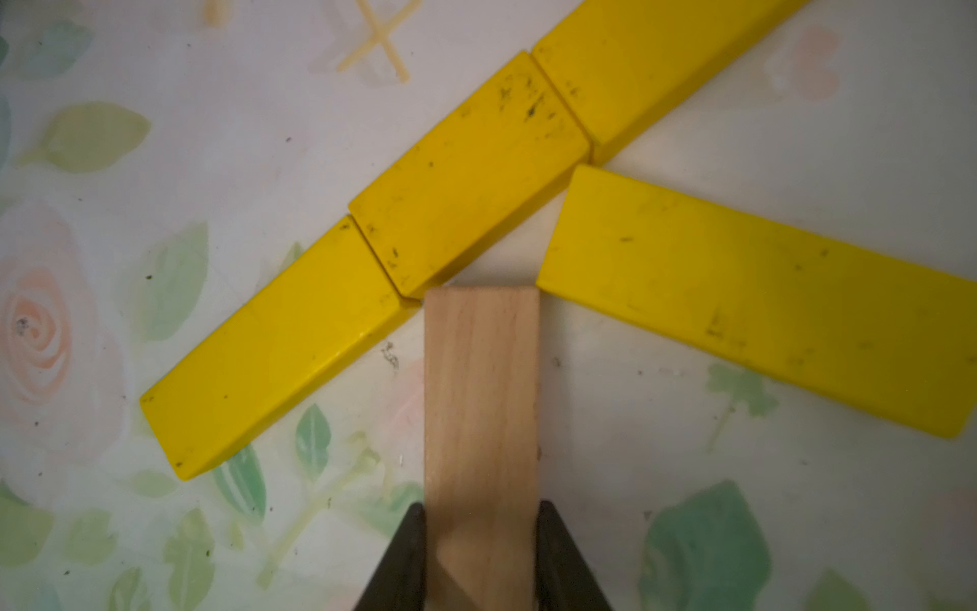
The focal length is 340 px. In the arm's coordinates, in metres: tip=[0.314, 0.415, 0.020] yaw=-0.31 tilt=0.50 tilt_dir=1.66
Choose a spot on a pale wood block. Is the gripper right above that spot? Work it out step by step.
Pale wood block: pixel (481, 396)
Where the gripper would land: (481, 514)
Offset right in the picture ≈ 0.001 m
Offset up in the picture ≈ 0.032 m
Picture right, in the arm's axes = (cos(yaw), sin(yaw)) = (cos(-0.31), sin(-0.31)) = (0.952, -0.305)
Picture up, in the arm's axes = (-sin(yaw), cos(yaw)) = (0.305, 0.952)
Move = offset right × picture right + offset up × picture up = 0.001 × (0.952, -0.305) + 0.032 × (0.305, 0.952) = (0.011, 0.030) m
New position = tip + move = (0.314, 0.415) + (0.011, 0.030) = (0.325, 0.445) m
Length of the move = √(0.011² + 0.030²) = 0.032 m
Lined up (within 0.02 m)? 0.032 ≥ 0.02, so no
